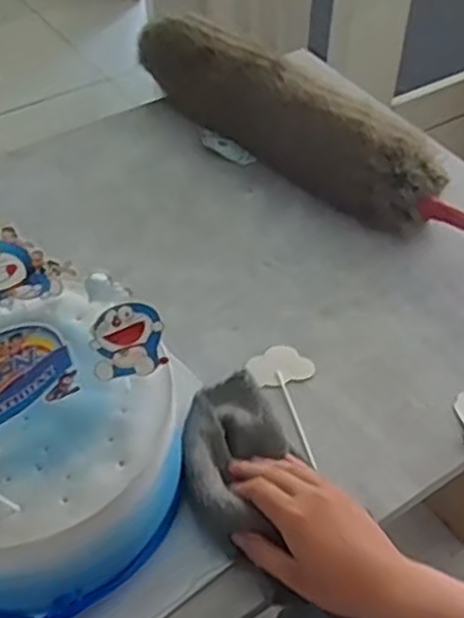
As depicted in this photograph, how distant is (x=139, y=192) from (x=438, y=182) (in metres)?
0.288

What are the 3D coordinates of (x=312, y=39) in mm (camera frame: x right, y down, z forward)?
(139, -454, 1265)

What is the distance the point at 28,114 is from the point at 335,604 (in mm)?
1438

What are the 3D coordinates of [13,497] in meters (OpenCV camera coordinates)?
(-0.120, 0.104, 0.398)

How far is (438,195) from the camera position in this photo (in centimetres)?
67.1

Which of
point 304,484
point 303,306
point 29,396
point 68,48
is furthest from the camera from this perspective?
point 68,48

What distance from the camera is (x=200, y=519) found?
0.488 m

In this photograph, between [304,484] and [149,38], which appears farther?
[149,38]

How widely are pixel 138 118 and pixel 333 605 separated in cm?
56.0

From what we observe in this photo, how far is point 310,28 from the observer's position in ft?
4.076

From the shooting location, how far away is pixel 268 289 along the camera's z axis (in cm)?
65.4

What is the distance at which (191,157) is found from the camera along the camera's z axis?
769 mm

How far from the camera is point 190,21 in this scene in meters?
0.806

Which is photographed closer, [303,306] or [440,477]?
[440,477]

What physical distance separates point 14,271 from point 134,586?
0.220m

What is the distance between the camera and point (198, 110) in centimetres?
79.9

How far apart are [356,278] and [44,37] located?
1.506 meters

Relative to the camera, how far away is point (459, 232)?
26.68 inches

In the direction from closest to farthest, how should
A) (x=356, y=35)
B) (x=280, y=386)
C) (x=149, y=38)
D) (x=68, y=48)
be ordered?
(x=280, y=386) < (x=149, y=38) < (x=356, y=35) < (x=68, y=48)

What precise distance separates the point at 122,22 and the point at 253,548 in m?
1.699

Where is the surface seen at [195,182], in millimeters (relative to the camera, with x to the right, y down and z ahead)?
(-36, -126, 743)

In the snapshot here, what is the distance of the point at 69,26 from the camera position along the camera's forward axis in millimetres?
2163
